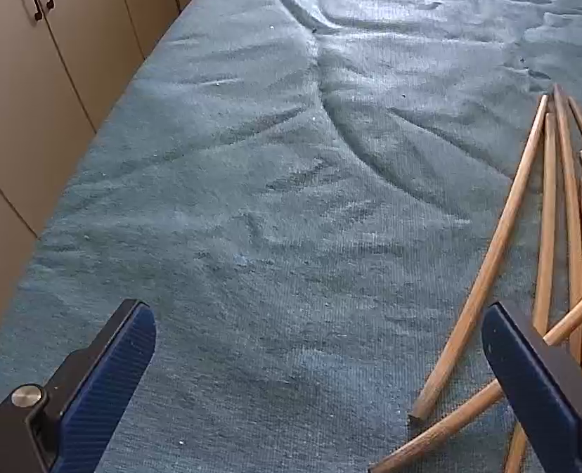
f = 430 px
From the camera's viewpoint, is point (69, 66) closer in than point (266, 294)? (Y/N)

N

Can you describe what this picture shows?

A gripper with two dark and blue fingers is held over a wrinkled blue-green cloth, with several thin wooden sticks lying on the right and cabinet doors at the upper left.

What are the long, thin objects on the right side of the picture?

They are wooden sticks.

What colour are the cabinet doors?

The cabinet doors are beige.

Need depth of the blue table at (324, 171) from the camera. Answer in a sentence.

It's 23.7 centimeters away.

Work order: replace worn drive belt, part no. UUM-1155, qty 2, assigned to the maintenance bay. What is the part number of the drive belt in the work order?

The part number is UUM-1155.

